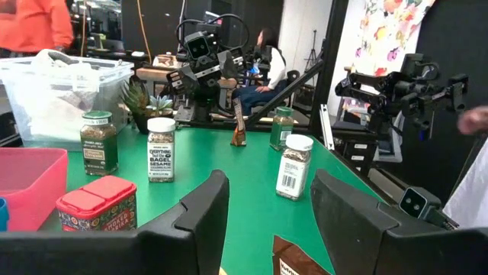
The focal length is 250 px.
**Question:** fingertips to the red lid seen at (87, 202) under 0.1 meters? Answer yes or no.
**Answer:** no

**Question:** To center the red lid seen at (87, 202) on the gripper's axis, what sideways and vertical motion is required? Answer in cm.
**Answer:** left by 17.0 centimeters, then down by 8.6 centimeters

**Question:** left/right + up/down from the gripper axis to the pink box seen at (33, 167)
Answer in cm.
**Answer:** left by 34.1 centimeters, then down by 11.3 centimeters

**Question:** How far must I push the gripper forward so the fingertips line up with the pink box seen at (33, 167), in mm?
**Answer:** 244 millimeters

